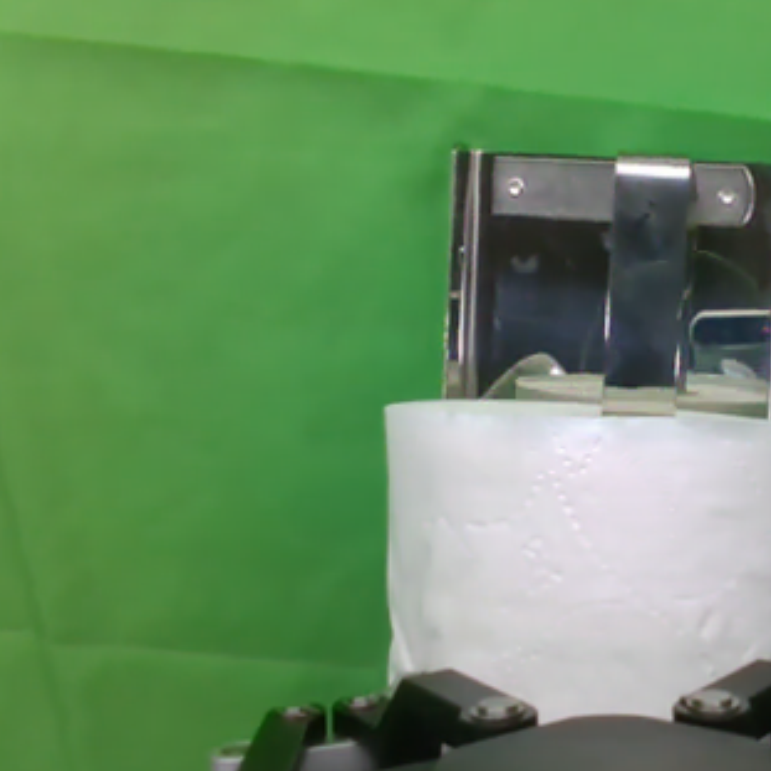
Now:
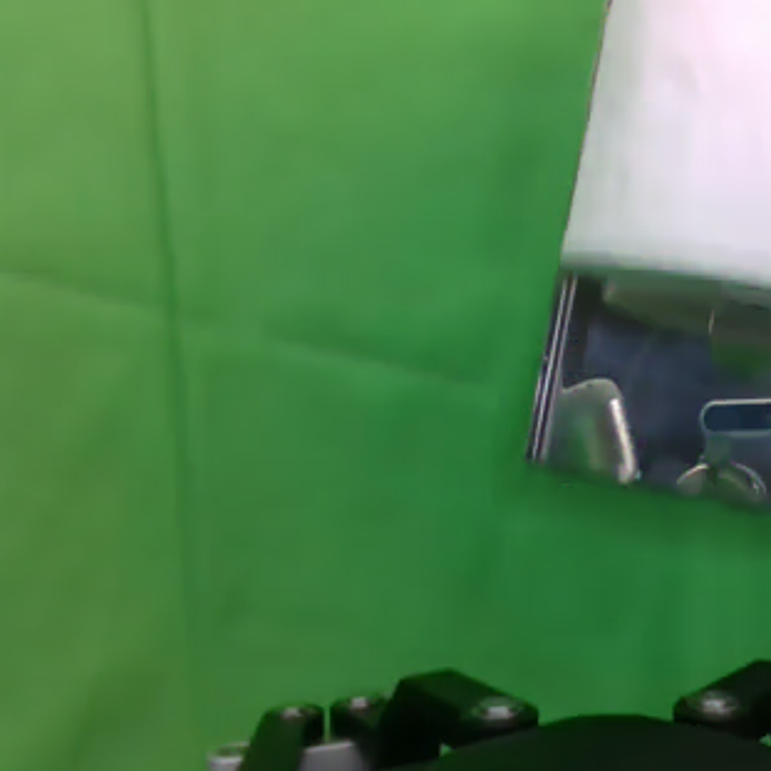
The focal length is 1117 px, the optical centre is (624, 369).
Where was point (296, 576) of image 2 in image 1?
out of view
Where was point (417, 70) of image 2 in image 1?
[260, 341]
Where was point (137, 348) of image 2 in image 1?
[5, 677]
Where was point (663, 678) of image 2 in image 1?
out of view
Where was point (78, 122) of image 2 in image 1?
out of view
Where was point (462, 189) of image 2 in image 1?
[326, 461]
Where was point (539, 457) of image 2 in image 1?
hidden
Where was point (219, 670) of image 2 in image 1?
out of view
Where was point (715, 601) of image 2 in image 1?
out of view
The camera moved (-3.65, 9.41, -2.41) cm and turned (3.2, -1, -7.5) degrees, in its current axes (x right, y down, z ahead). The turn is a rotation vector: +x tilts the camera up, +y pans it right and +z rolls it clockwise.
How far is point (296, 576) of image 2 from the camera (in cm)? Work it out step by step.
Same point in image 1: out of view, so can't triangulate
Depth by eye ≈ 36.1 cm
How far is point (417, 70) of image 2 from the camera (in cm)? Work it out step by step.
Same point in image 1: (260, 341)
Lens distortion: small
Without the rotation = (260, 341) rotated by (-3.2, 1, 7.5) degrees = (284, 357)
Parallax in y = 357 − 70 = 287 px
Pixels from centre = 357 − 369 = -12 px
Depth = (focal length × move down − pixels from centre × move ahead) / parallax = (1117 × 9.41 − (-12) × (-2.41)) / 287 = (10510.97 − 28.92) / 287 = 10482.05 / 287 = 36.5 cm
